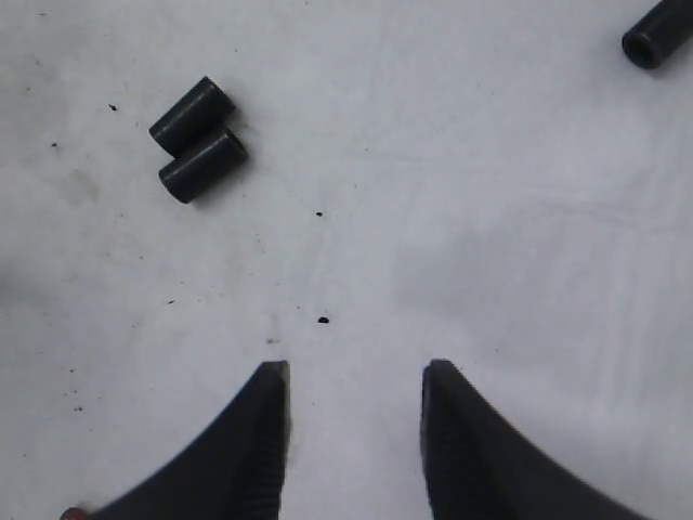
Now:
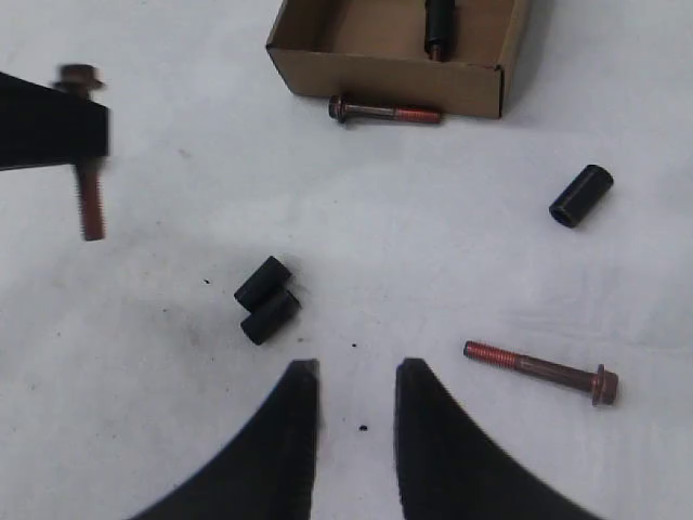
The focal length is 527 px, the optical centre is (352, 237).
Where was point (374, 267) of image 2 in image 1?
[355, 105]
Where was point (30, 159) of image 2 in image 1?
moved
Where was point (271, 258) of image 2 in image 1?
[205, 80]
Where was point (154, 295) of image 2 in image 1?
[37, 120]
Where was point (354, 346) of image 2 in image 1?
[319, 215]
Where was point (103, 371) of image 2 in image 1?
out of view
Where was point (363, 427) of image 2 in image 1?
[323, 319]
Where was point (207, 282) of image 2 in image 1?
[113, 108]
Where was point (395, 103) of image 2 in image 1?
out of view
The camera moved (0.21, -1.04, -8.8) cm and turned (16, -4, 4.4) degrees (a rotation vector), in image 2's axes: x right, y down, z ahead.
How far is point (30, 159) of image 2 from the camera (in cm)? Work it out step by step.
Same point in image 1: it moved, so can't triangulate
Depth by eye ~ 19.0 cm
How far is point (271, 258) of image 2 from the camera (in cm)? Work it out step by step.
Same point in image 1: (205, 80)
Lens distortion: small
With the camera's turn undone = (205, 80) rotated by (-16, 4, -4.4) degrees = (244, 242)
Disparity in x = 244 - 271 = -27 px
Pixels from centre = 244 - 352 = -108 px
Depth = (focal length * move right - pixels from centre * move ahead) / disparity = (527 * 0.21 - (-108) * (-8.8)) / (-27) = (110.67 - 950.4) / (-27) = -839.73 / (-27) = 31.1 cm
